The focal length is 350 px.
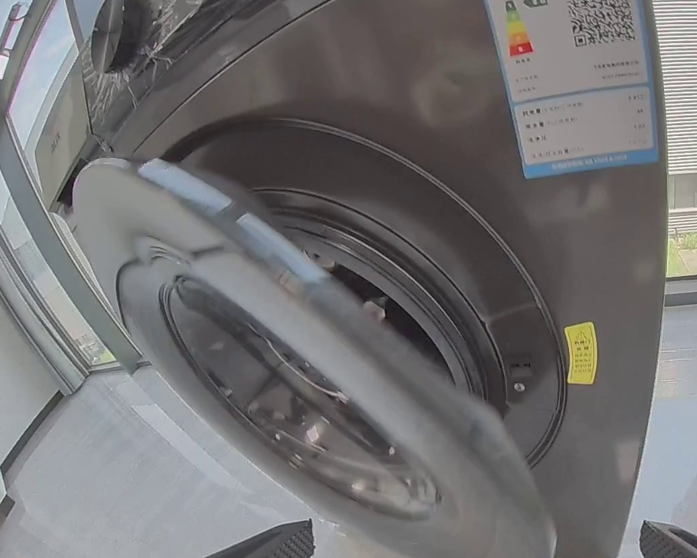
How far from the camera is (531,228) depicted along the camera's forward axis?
0.557 feet

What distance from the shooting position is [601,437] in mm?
212

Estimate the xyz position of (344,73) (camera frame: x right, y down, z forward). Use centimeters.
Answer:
(-0.8, -10.6, 17.8)

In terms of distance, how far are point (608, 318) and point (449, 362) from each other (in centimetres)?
12.4

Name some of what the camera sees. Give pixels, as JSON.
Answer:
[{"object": "door", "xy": [292, 373]}]

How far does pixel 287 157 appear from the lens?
226mm

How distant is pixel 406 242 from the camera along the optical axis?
0.220 meters

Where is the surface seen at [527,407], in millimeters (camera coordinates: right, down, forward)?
(140, 101, 240)

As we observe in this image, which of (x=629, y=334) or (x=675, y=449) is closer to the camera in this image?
(x=629, y=334)

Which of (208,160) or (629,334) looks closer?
(629,334)

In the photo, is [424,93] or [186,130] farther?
[186,130]

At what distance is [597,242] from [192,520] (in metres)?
1.201

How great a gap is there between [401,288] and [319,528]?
0.711m

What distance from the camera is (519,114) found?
0.146 meters

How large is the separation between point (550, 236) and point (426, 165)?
0.076 meters

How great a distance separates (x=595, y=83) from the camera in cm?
12.1

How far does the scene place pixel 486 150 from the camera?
16.3 centimetres

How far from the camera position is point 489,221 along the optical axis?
181 millimetres
